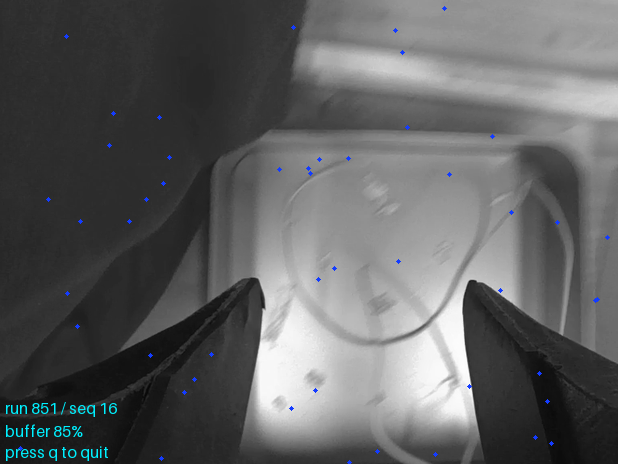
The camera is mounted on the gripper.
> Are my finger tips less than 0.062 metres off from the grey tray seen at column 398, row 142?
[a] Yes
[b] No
[b]
